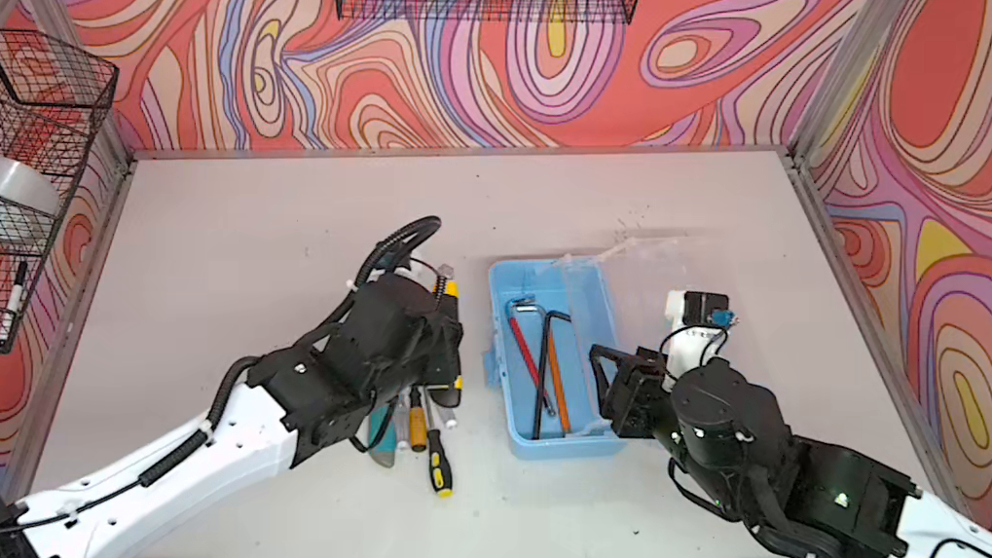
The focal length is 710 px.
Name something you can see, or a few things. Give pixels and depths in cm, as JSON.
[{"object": "grey tape roll", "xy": [8, 203], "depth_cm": 70.9}]
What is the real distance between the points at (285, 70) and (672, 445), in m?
0.826
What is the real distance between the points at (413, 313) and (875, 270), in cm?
84.4
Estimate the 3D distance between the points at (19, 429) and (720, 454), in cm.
89.2
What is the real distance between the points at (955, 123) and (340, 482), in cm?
90.3
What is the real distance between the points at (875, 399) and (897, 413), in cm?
2.9
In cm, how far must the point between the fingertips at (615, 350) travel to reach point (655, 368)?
9.2
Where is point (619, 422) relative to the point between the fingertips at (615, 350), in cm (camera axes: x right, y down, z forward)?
-2.1, 4.7, -9.6
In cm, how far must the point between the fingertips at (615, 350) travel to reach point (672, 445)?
14.1
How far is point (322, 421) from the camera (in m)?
0.555
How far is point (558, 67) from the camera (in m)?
1.160
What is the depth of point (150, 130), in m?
1.241
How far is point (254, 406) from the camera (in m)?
0.534
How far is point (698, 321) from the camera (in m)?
0.619
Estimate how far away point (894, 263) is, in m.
1.042
